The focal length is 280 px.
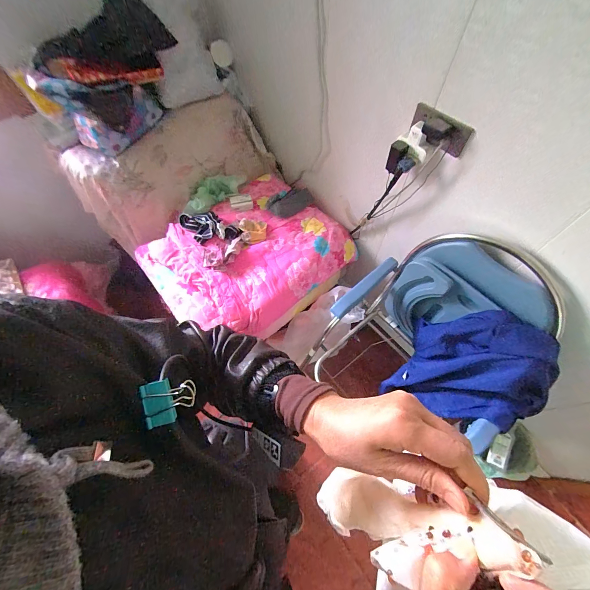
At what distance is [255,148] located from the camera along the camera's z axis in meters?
1.329

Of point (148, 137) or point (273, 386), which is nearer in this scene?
point (273, 386)

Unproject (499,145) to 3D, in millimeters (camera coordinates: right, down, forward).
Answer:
(428, -313, 588)

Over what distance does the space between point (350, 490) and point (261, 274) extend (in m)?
0.763

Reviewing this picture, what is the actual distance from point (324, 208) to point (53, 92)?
3.186 ft

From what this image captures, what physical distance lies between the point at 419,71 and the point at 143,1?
816mm

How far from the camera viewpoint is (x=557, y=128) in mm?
506

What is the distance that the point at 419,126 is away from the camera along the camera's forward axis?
670 millimetres

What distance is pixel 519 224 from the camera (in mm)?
660

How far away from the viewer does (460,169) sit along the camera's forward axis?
70.1 cm

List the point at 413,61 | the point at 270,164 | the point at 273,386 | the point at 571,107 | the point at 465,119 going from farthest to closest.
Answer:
the point at 270,164, the point at 413,61, the point at 465,119, the point at 571,107, the point at 273,386

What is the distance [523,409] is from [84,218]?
1.621m

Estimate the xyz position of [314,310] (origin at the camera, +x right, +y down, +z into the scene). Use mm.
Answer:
(80, 62, 1144)

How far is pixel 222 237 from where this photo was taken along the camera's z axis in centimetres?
109.2

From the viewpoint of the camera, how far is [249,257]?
1.064m

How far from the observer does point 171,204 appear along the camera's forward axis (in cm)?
123.7

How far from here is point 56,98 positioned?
2.869 ft

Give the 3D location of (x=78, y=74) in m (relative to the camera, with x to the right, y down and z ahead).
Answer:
(-0.675, -0.685, 0.877)

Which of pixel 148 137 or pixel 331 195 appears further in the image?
pixel 331 195

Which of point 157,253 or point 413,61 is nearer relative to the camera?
point 413,61

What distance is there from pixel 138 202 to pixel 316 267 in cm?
75.0

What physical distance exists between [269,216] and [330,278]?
0.370 m

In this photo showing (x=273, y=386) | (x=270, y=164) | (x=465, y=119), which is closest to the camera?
(x=273, y=386)
